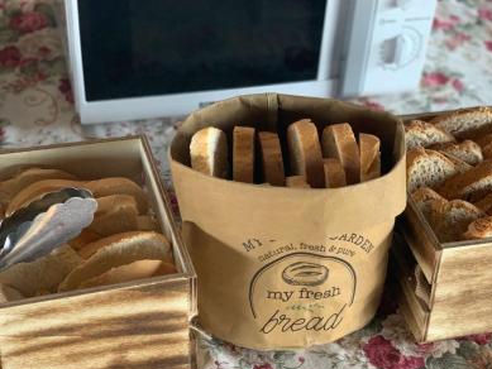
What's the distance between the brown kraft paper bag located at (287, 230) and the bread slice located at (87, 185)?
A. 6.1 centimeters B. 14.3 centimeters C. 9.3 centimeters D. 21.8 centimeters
D
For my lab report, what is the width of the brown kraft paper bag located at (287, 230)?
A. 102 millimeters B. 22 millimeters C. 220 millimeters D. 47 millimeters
C
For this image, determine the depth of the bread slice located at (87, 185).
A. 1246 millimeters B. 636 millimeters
A
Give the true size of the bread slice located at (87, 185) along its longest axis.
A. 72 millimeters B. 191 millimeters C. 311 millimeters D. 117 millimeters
D
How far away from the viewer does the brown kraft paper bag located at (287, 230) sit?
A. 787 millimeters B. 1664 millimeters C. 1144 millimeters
C
